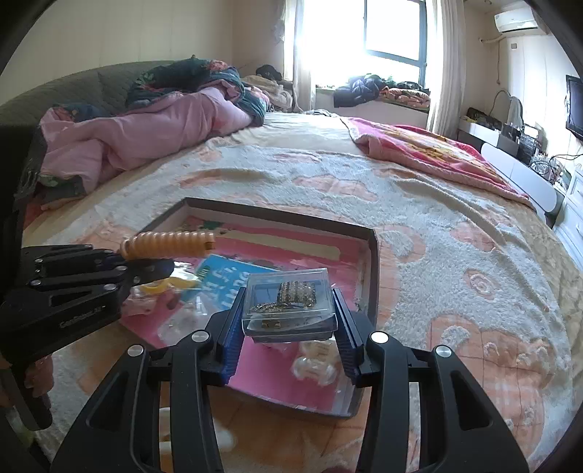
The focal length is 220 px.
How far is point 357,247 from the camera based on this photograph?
287mm

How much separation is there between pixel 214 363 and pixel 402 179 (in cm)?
55.2

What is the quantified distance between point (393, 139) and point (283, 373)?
3.282 feet

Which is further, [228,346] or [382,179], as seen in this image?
[382,179]

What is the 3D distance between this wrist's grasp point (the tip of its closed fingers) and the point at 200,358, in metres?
0.070

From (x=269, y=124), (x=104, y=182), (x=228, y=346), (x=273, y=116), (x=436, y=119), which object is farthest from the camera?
(x=436, y=119)

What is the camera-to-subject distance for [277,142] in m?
0.758

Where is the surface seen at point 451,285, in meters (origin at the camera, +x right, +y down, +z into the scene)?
(0.220, 0.062, 0.240)

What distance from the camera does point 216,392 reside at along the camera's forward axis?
14.8 centimetres

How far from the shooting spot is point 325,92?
2.232m

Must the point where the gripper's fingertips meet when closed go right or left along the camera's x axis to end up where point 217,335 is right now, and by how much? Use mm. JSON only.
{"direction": "left", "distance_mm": 30}

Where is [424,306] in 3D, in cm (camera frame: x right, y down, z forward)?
(15.8, 7.8, 21.9)

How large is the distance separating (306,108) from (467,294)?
2535 mm

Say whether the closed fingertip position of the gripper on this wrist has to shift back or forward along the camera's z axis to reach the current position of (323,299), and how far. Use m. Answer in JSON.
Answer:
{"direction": "back", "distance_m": 0.024}

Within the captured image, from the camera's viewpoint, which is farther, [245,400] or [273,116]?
[273,116]

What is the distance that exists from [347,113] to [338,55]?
0.965 meters

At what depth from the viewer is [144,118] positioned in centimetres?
56.4

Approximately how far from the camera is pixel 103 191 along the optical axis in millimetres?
476

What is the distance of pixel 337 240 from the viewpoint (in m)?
0.297

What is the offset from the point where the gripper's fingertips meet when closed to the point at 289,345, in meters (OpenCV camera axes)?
(-0.001, 0.050, 0.037)

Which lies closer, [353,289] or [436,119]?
[353,289]

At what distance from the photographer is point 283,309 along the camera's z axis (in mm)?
103

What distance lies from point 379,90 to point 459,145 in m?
1.530

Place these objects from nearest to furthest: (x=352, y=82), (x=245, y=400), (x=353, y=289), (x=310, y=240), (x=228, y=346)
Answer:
(x=228, y=346) < (x=245, y=400) < (x=353, y=289) < (x=310, y=240) < (x=352, y=82)

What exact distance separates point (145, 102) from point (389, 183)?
845mm

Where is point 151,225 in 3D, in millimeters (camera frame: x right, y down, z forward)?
(-201, -21, 282)

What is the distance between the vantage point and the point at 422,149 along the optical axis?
2.494 ft
